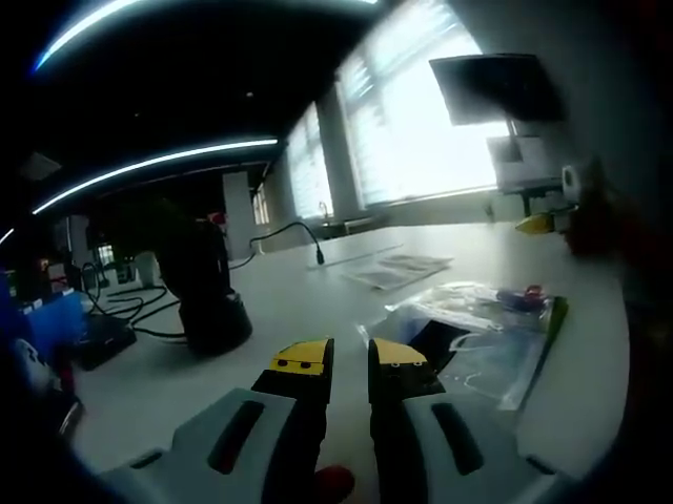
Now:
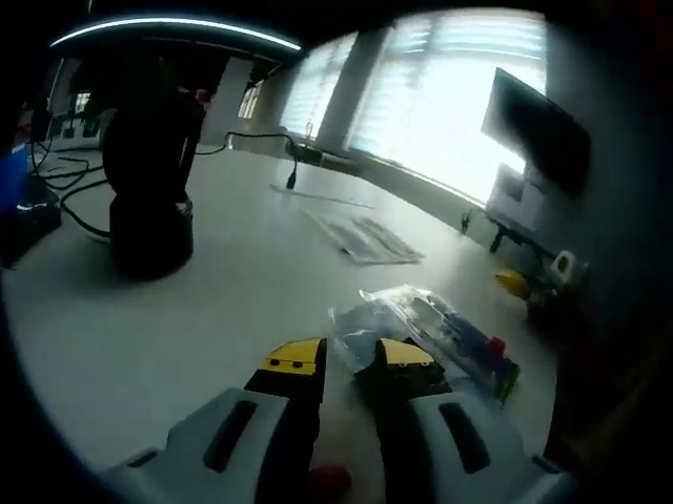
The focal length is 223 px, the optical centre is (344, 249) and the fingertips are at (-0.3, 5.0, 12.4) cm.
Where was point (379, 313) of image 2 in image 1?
[404, 315]
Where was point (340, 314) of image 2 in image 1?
[370, 327]
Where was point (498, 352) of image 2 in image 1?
[536, 295]
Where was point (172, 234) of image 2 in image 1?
[229, 317]
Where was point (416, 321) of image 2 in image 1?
[444, 308]
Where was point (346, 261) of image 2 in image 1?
[379, 294]
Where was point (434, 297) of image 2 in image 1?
[459, 285]
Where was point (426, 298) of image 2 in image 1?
[451, 288]
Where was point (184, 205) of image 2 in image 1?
[233, 295]
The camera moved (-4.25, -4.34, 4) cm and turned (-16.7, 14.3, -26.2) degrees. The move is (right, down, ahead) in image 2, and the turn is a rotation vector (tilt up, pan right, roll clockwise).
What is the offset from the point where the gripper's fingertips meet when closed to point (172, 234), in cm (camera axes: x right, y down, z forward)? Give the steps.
Match in image 1: (229, 317)
Lens distortion: too large to triangulate
Depth by eye ≈ 13.6 cm
Right of the camera ≈ -13.4 cm
Down from the camera ≈ -1.2 cm
From the fingertips = (right, down, depth) - fingertips = (-13.4, -1.2, 13.6) - (-0.3, 5.0, 12.4) = (-13.1, -6.2, 1.2) cm
Would closing now pinch that exact spot? no
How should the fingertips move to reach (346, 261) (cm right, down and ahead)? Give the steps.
Match in image 1: (379, 294)
Lens distortion: small
With the camera's turn undone = (379, 294) rotated by (16.7, -14.3, 26.2) degrees = (316, 228)
Disparity in y = 228 - 261 = -33 px
Pixels from centre = 228 - 249 = -21 px
Depth = (focal length × move down - pixels from centre × move ahead) / disparity = (223 × (-4.34) - (-21) × 4) / (-33) = (-967.82 - (-84)) / (-33) = -883.82 / (-33) = 26.8 cm
Right of the camera = (x - centre x) × depth / focal length = (346 - 344) × 26.8 / 223 = 0.2 cm
Down from the camera = (y - centre y) × depth / focal length = (261 - 249) × 26.8 / 223 = 1.4 cm
From the fingertips = (right, down, depth) - fingertips = (0.2, 1.4, 26.8) - (-0.3, 5.0, 12.4) = (0.5, -3.6, 14.4) cm
Would closing now pinch that exact spot? no
